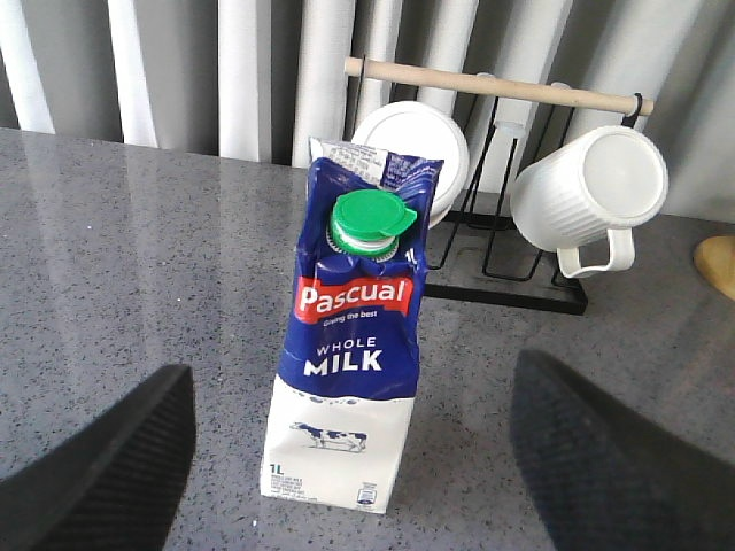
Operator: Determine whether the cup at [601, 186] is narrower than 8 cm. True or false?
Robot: false
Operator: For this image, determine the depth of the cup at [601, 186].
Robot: Its depth is about 403 mm.
